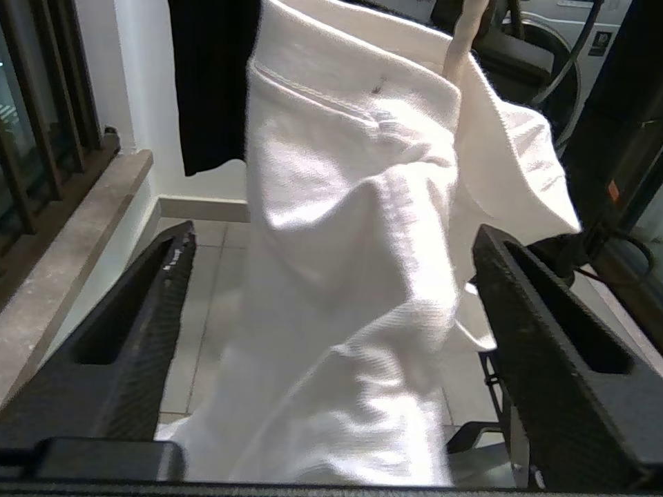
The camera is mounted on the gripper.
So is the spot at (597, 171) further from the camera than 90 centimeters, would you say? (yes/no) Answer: No.
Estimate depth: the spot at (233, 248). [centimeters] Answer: Looks like 131.8 centimeters.
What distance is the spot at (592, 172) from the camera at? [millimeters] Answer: 502 millimeters or so.
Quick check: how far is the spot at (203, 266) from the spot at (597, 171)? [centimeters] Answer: 99.3 centimeters or so.
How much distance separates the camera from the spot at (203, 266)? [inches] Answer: About 49.0 inches.
